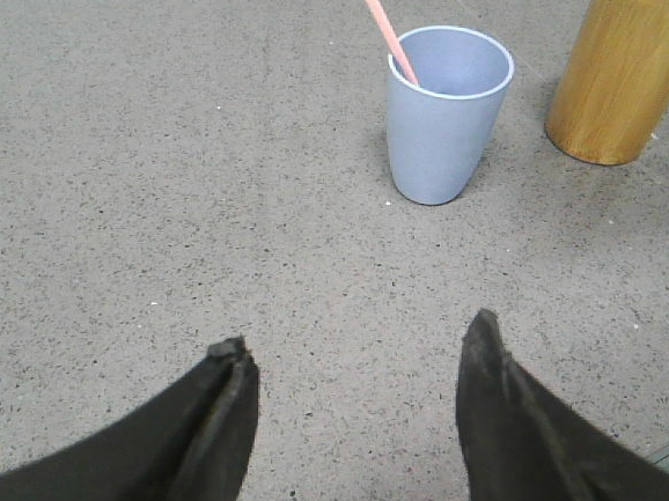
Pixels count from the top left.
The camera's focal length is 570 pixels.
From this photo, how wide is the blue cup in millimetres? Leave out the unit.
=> 72
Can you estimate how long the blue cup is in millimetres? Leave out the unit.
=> 117
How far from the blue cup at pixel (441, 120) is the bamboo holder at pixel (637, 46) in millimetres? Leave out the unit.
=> 151
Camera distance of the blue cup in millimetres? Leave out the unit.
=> 344
